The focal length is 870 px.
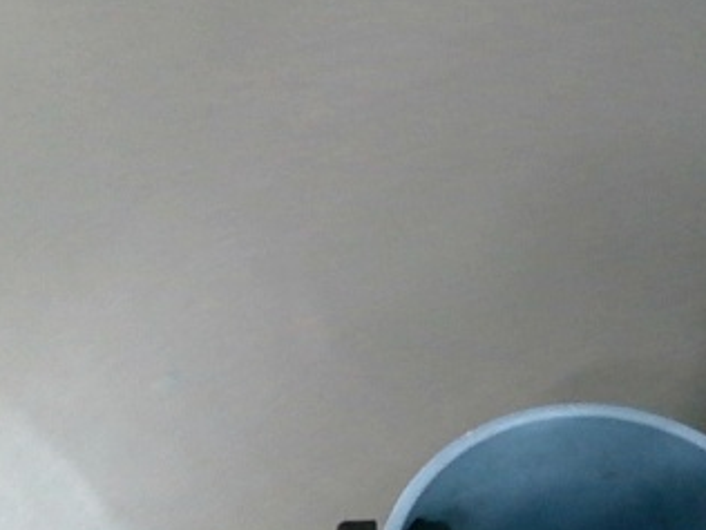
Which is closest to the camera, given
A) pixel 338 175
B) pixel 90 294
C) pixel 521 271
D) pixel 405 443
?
pixel 521 271

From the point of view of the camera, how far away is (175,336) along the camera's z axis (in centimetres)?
34.4

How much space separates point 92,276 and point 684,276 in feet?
0.792

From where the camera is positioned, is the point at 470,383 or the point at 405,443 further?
the point at 405,443

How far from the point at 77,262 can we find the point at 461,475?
0.782ft

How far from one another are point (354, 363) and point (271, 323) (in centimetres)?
3.5

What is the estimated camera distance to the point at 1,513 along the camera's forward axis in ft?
1.846

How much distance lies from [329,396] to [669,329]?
133mm

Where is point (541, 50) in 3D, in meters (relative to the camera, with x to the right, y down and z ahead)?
(0.043, -0.049, 0.194)

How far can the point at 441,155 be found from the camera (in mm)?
225

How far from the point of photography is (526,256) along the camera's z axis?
0.734ft

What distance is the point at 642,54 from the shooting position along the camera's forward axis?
0.180 m

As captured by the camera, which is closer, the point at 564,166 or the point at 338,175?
the point at 564,166

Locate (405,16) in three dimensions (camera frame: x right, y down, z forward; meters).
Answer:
(0.013, -0.060, 0.211)

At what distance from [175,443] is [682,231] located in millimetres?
261

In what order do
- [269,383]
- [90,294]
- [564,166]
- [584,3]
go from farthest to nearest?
[90,294]
[269,383]
[564,166]
[584,3]

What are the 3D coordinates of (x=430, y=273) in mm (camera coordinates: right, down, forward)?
(22, 3, 248)

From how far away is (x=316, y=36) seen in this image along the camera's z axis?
0.760ft

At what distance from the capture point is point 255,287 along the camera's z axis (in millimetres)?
299

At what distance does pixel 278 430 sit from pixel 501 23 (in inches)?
7.51

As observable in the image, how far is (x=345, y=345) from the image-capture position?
286mm

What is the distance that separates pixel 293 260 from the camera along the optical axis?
280 mm
